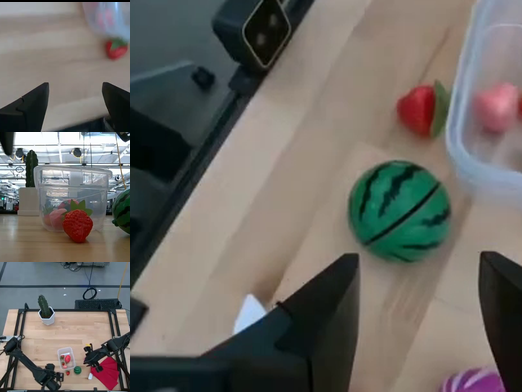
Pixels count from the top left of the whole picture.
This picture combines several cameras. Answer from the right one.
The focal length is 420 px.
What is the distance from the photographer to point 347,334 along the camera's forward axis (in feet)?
0.275

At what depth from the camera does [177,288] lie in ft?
0.969

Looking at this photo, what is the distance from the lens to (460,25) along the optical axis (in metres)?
0.317

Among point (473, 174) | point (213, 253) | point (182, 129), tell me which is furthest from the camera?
point (182, 129)

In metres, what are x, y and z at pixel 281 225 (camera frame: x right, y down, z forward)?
(-0.030, 0.020, 0.295)

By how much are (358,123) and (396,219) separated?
10.9cm

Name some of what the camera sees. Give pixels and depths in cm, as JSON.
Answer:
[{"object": "green striped ball", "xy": [399, 209], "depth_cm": 22.2}]

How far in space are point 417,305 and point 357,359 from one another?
0.163ft

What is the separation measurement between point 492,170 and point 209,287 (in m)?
0.199

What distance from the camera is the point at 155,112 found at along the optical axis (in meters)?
1.288

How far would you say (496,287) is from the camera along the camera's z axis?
8.7cm

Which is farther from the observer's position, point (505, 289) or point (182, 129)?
point (182, 129)

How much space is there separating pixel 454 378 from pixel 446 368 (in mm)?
32

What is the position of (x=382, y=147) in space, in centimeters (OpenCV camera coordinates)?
(4.1, -3.5, 29.8)

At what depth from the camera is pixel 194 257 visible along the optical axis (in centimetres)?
30.0

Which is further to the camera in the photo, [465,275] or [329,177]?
[329,177]

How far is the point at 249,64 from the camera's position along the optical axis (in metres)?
0.321

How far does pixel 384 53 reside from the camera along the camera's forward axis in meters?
0.322
